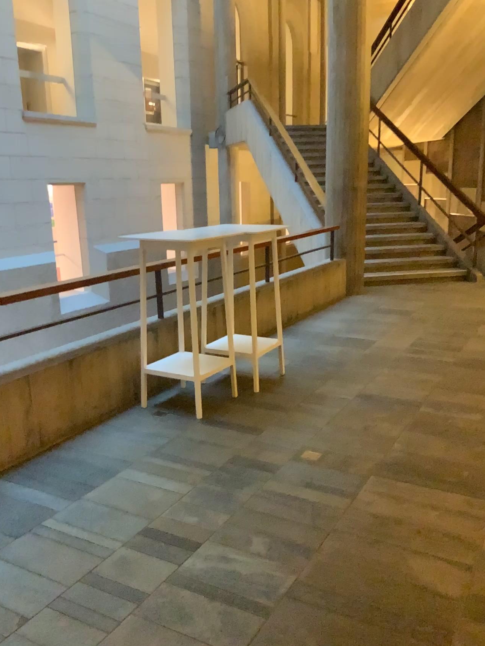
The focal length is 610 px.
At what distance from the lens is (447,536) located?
2.61 meters

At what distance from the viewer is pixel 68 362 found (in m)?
3.74

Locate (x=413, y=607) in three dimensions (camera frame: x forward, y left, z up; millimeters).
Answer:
(2184, -614, -1024)

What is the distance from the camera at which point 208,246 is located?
404 centimetres

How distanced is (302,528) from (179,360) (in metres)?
1.81

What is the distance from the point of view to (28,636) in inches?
82.3

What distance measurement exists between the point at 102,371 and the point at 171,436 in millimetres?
705

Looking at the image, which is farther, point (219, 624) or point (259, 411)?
point (259, 411)

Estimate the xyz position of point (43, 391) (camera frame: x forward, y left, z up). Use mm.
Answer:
(3552, 1162, -399)

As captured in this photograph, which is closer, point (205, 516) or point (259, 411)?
point (205, 516)

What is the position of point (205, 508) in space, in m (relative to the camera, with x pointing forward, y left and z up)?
(2.90, 0.18, -0.88)

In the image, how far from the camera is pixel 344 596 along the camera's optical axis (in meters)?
2.25

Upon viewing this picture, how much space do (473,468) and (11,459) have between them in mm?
2493

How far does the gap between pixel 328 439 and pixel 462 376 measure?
1580 mm

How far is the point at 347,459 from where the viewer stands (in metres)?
3.36

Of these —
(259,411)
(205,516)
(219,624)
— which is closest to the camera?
(219,624)

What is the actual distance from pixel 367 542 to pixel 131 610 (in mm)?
1016

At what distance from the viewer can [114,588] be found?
2.33 meters

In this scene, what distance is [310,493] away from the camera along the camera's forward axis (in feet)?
9.87

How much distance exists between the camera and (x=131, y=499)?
9.78ft

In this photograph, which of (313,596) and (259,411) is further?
(259,411)

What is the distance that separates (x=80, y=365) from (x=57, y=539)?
4.52ft

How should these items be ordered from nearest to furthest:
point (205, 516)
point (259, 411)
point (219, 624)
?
point (219, 624) < point (205, 516) < point (259, 411)
